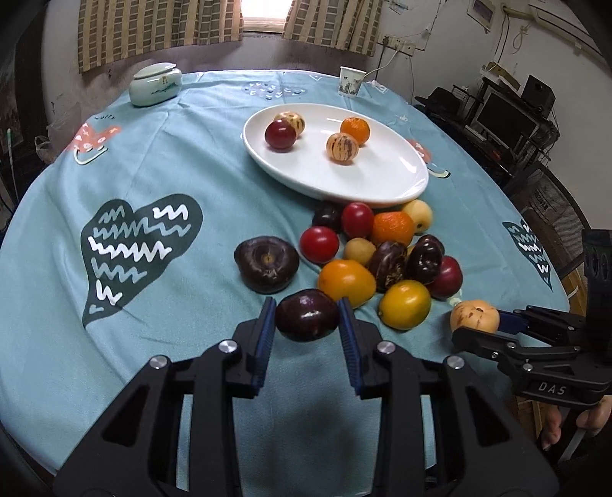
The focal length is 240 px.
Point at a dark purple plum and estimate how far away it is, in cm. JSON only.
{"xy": [307, 314], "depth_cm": 11.1}
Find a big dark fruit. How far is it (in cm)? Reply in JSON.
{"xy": [267, 264], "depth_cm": 17.0}
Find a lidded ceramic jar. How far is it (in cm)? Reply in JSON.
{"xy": [155, 83], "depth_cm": 34.4}
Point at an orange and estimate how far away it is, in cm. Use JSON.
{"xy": [356, 130], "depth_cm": 31.8}
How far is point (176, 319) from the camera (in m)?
0.147
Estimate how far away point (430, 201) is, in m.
0.297
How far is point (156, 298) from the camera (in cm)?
15.3
